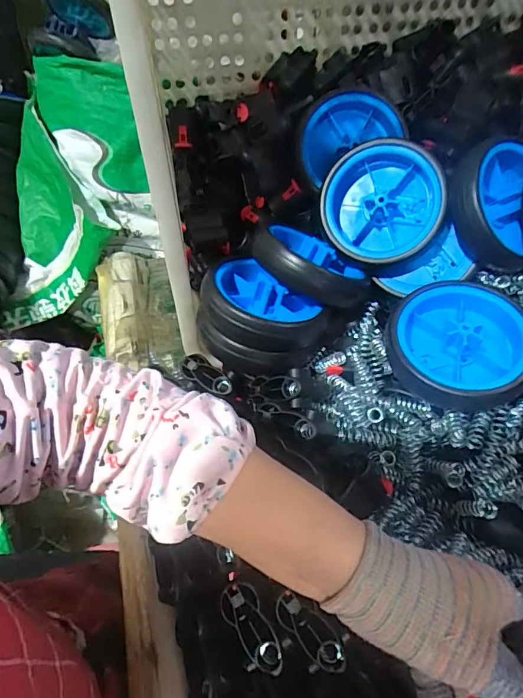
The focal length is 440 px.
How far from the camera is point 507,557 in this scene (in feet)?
1.190

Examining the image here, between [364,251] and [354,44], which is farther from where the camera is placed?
[354,44]

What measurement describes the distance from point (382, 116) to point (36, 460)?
19.90 inches

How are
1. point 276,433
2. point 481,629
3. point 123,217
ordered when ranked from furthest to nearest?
point 123,217, point 276,433, point 481,629

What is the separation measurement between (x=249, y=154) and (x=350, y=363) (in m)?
0.294

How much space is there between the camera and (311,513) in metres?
0.246

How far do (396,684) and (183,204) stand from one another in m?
0.523

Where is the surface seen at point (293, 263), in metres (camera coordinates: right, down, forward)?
(0.031, -0.083, 0.431)

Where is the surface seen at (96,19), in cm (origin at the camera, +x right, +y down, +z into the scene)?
(-22.6, -45.1, 60.8)

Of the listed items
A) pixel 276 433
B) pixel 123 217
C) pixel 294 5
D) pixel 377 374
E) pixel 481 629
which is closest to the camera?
pixel 481 629

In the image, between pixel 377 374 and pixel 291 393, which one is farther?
pixel 377 374

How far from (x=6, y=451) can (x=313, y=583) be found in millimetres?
185

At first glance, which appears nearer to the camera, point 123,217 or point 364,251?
point 364,251

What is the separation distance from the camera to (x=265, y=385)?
1.406ft

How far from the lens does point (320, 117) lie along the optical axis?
1.662 ft

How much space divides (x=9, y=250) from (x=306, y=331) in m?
0.532

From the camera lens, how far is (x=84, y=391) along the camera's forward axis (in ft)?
0.892

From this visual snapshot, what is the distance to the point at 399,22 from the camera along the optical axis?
1.917 ft

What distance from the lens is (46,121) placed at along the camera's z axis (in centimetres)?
69.2

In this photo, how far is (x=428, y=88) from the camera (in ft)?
1.773

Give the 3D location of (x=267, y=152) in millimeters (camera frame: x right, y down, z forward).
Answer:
(7, -243, 551)

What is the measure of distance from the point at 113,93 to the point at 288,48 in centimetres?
24.5

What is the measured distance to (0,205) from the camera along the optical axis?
702mm
